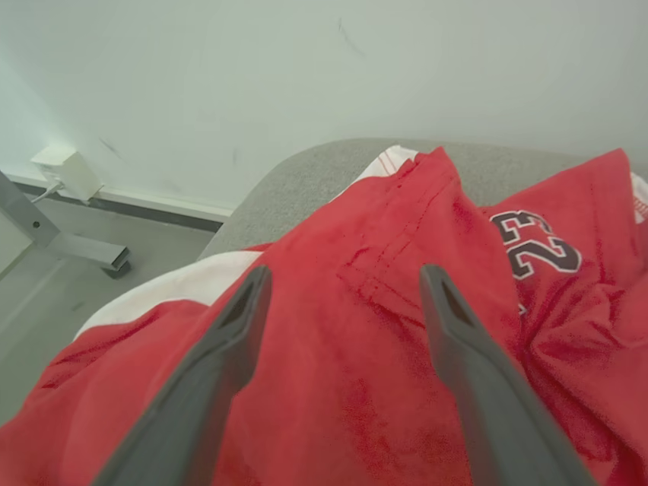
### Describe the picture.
An open two-fingered gripper is in front of crumpled red and white fabric on a grey surface, with a pale wall behind.

### Tell me which of pixel x=227, y=104 and pixel x=617, y=72 is more distant from the lens.
Pixel x=227, y=104.

### Distance of the pale wall at x=387, y=52 from the lens? Measure in cm. A rough figure will do. Don't use digits.
Thirty-five centimetres.

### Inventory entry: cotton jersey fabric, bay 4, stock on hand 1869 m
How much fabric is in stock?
There are 1869 m of cotton jersey fabric in stock.

### For this image, determine the depth of the small white box at x=64, y=169. Measure in cm. A rough figure will do. Don't use digits.
Sixty-eight centimetres.

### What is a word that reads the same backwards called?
It is called a palindrome.

### I need to know: is the red garment at x=349, y=402 over 20 centimetres from the camera? True or false?
False.

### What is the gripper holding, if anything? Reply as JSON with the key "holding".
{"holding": null}

